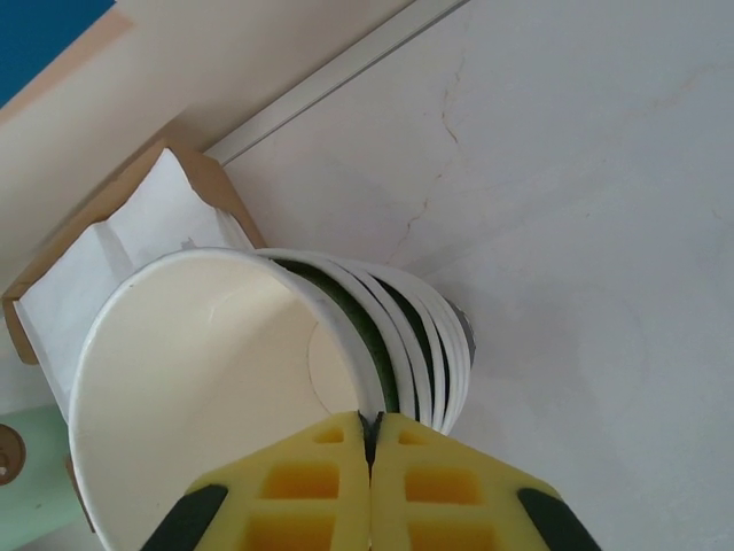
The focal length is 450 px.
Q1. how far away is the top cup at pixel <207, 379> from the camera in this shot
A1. 15.4 cm

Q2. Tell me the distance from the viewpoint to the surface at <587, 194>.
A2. 27.1 cm

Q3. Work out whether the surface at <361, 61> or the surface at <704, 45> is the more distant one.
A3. The surface at <361, 61>

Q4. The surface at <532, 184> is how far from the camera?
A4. 28.3 cm

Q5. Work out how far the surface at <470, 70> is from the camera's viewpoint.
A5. 30.0 cm

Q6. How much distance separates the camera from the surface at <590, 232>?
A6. 27.0 cm

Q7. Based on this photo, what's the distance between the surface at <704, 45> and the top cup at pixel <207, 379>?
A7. 31.5 cm

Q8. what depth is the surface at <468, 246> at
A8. 29.5 cm

